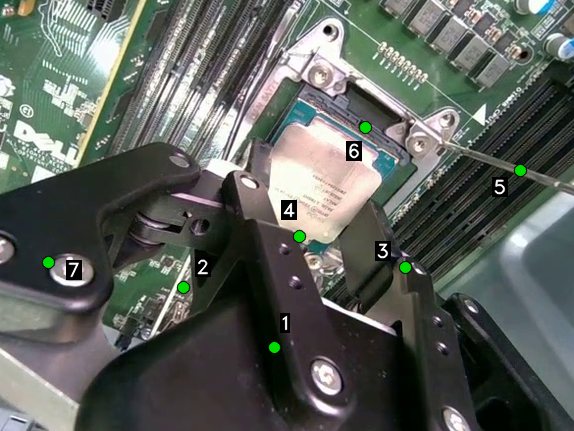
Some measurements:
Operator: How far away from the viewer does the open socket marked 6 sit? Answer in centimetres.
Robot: 15.0
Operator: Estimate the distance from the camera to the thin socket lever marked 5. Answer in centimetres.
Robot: 11.6
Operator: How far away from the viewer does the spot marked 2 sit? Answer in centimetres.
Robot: 20.1
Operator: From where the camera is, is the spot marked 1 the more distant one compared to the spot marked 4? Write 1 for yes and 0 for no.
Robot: 0
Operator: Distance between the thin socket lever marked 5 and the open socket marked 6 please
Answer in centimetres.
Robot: 5.6
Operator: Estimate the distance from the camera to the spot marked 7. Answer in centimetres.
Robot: 6.3
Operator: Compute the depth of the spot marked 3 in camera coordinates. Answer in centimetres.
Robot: 12.3
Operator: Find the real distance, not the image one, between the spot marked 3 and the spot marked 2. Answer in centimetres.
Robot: 12.2
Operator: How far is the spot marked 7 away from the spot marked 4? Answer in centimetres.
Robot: 11.1
